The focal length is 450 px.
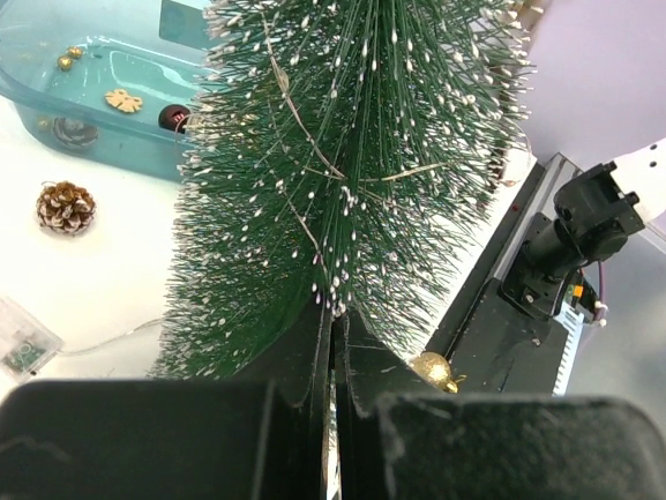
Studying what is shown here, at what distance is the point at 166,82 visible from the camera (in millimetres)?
530

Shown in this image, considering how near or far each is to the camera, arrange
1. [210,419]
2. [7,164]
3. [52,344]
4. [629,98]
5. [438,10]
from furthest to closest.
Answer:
[629,98] → [7,164] → [52,344] → [438,10] → [210,419]

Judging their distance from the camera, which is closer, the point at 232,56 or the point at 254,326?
the point at 232,56

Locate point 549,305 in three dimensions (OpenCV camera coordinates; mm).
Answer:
(268, 68, 557)

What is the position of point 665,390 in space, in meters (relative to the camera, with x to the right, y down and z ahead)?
(0.414, 0.175, 0.561)

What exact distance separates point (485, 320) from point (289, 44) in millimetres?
456

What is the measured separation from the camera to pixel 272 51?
0.118 metres

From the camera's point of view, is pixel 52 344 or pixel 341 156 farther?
pixel 52 344

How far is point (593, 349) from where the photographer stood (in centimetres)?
55.5

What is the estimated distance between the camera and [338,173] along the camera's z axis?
0.421 feet

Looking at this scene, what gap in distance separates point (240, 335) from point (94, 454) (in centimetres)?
12.6

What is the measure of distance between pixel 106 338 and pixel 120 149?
174 mm

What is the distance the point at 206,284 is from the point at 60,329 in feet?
0.832

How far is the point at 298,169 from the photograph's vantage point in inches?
5.16

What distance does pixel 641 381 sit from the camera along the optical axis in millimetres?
553

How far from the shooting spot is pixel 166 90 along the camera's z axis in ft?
1.713

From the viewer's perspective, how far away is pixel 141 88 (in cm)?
50.9

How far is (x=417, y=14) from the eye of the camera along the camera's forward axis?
0.359 feet

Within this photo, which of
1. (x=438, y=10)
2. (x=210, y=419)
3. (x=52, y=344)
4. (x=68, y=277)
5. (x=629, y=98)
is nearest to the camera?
(x=210, y=419)

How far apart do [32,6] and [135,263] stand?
11.01 inches

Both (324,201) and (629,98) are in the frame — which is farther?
(629,98)

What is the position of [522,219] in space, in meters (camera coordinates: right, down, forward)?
(0.277, -0.044, 0.659)

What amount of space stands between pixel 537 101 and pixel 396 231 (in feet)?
2.553
